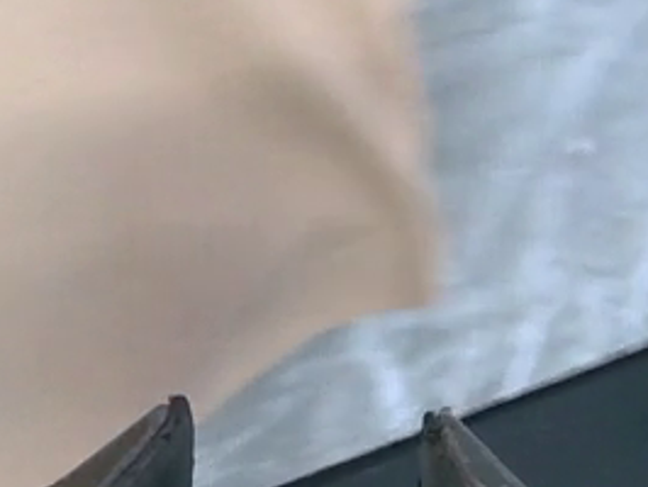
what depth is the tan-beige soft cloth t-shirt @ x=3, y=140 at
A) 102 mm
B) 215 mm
B) 215 mm
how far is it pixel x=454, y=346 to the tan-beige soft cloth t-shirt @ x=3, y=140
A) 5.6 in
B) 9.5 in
A) 5.6 in
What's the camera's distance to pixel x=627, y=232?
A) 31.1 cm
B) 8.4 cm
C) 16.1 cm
A) 31.1 cm
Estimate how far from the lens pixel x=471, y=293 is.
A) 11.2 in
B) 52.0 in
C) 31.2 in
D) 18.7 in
A) 11.2 in
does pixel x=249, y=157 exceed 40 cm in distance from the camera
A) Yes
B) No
B) No
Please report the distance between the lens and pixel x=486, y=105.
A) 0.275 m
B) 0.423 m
A) 0.275 m
